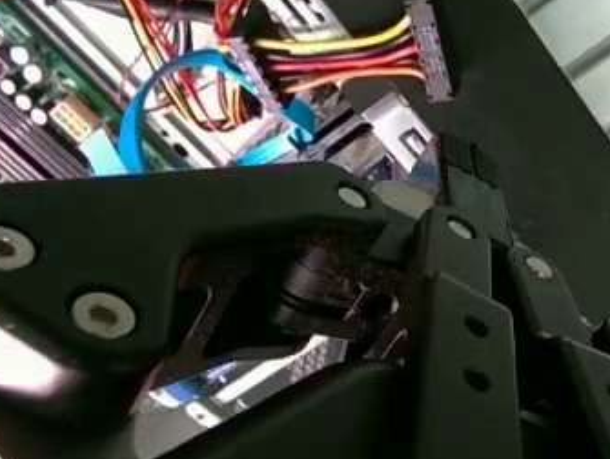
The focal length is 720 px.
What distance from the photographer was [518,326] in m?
0.11

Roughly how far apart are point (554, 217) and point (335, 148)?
9.6cm

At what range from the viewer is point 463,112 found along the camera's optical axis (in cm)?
18.4

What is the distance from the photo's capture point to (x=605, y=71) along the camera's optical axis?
346mm

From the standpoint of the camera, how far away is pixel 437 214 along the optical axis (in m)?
0.12

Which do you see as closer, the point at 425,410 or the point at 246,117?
the point at 425,410

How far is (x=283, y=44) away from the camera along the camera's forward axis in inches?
7.04

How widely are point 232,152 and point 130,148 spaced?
199 millimetres

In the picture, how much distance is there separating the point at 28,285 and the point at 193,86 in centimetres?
23.2

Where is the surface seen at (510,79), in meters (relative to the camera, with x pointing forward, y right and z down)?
(0.178, 0.052, -0.038)

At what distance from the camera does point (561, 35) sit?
341mm

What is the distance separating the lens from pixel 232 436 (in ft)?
0.24

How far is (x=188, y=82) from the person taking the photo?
296mm

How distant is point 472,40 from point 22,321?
13.5 centimetres

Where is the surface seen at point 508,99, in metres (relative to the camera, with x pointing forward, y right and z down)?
(0.180, 0.052, -0.034)

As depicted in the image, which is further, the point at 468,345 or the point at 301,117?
the point at 301,117

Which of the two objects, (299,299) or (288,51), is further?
(288,51)

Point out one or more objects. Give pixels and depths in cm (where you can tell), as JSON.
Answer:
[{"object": "power connector", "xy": [428, 48], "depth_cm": 16.1}, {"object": "blue data cable", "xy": [199, 59]}]
